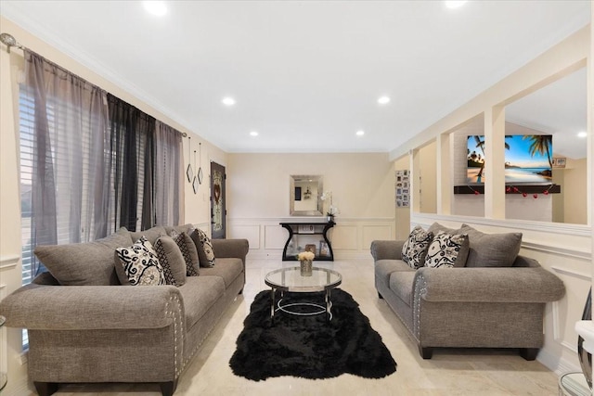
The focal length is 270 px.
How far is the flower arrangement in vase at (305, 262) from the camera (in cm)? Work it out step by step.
Edge pixels: (306, 251), (306, 276)
True size: about 28.7 cm
Size in pixels = 276 - 251 = 25 px
Distance from the camera = focal length * true size / size in pixels = 270 * 28.7 / 25 = 310.0 cm
